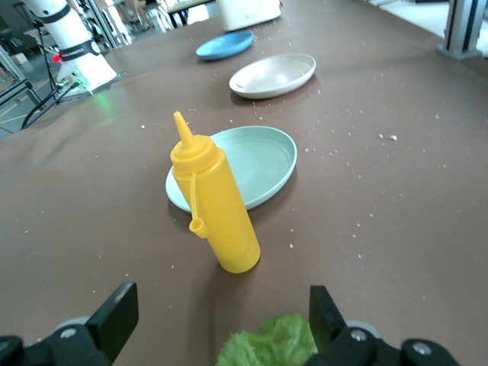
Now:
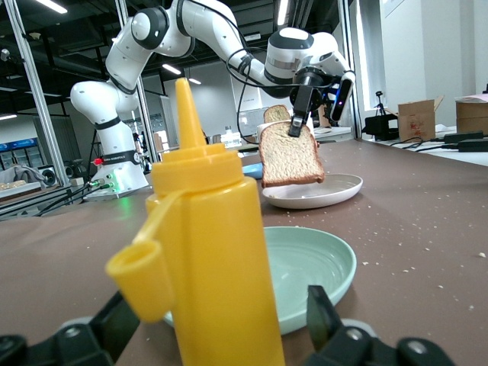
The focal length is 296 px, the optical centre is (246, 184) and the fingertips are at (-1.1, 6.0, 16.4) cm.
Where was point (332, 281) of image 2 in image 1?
[283, 167]
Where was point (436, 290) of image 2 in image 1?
[345, 167]
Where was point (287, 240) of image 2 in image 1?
[253, 136]
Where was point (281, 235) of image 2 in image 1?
[249, 133]
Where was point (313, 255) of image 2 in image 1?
[271, 146]
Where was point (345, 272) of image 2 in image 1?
[290, 160]
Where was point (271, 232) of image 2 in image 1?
[241, 132]
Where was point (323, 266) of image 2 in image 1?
[277, 155]
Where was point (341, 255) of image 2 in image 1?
[289, 147]
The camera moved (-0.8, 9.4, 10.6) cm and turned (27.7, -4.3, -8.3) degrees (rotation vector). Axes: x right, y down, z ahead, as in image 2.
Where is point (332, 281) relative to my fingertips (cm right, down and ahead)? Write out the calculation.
Match in image 1: (283, 167)
Lens distortion: small
Corrected for the turn = (283, 167) rotated by (-27.7, 4.3, 8.3) degrees = (302, 327)
Disparity in y = 327 − 281 = 46 px
Pixels from centre = 327 − 184 = 143 px
Depth = (focal length × move down − pixels from centre × move ahead) ÷ disparity = (296 × 9.4 − 143 × 10.6) ÷ 46 = (2782.4 − 1515.8) ÷ 46 = 1266.6 ÷ 46 = 27.5 cm
Right of the camera ≈ 8.1 cm
Down from the camera ≈ 9.1 cm
From the fingertips = (right, down, depth) − fingertips = (8.1, 9.1, 27.5) − (-1.1, 6.0, 16.4) = (9.2, 3.1, 11.1) cm
Between the fingers? no
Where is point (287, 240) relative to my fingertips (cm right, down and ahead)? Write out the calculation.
Match in image 1: (253, 136)
Lens distortion: small
Corrected for the turn = (253, 136) rotated by (-27.7, 4.3, 8.3) degrees = (273, 286)
Disparity in y = 286 − 240 = 46 px
Pixels from centre = 286 − 184 = 102 px
Depth = (focal length × move down − pixels from centre × move ahead) ÷ disparity = (296 × 9.4 − 102 × 10.6) ÷ 46 = (2782.4 − 1081.2) ÷ 46 = 1701.2 ÷ 46 = 37.0 cm
Right of the camera = (x − centre x) × depth ÷ focal length = (287 − 246) × 37.0 ÷ 296 = 5.1 cm
Down from the camera = (y − centre y) × depth ÷ focal length = (240 − 184) × 37.0 ÷ 296 = 7.0 cm
From the fingertips = (right, down, depth) − fingertips = (5.1, 7.0, 37.0) − (-1.1, 6.0, 16.4) = (6.2, 1.0, 20.6) cm
Between the fingers? no
